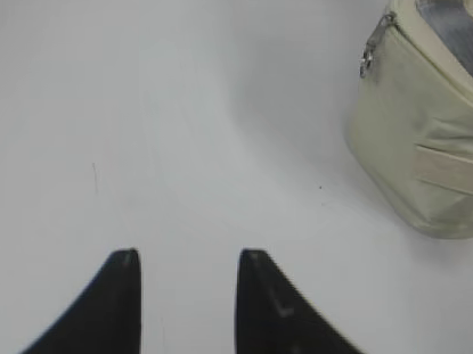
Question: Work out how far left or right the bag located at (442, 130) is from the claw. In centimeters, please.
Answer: 17.4 to the right

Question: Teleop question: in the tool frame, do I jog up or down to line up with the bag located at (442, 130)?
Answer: down

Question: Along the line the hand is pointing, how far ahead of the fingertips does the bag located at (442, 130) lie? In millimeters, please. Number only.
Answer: 254

